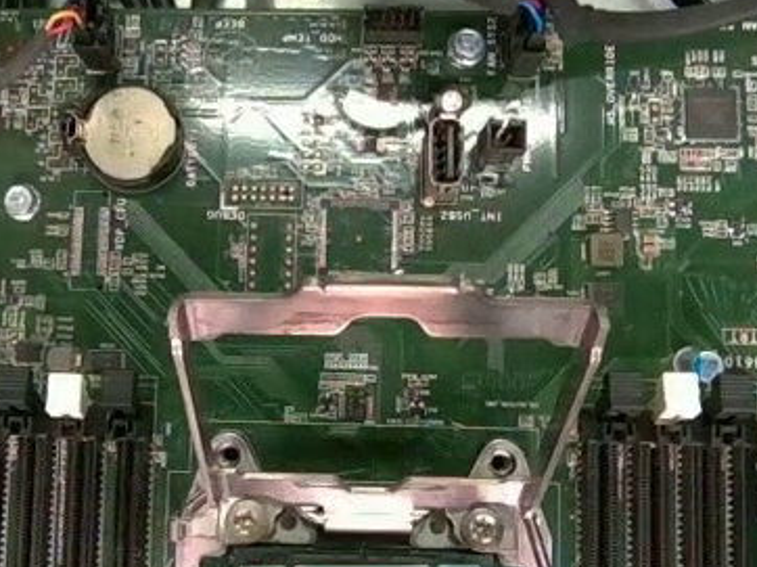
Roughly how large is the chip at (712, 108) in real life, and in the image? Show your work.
True size ≈ 1.2 cm
Edges: (712, 86), (712, 141)
Size in pixels = 141 - 86 = 55 px
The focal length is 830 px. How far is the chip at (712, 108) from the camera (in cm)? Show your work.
Depth = focal length · true size / size in pixels = 830 · 1.2 / 55 = 18.1 cm
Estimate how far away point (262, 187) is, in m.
0.176
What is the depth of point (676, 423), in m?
0.159
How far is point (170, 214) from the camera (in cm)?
17.6
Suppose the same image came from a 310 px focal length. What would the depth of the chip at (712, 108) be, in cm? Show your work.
Depth = focal length · true size / size in pixels = 310 · 1.2 / 55 = 6.8 cm
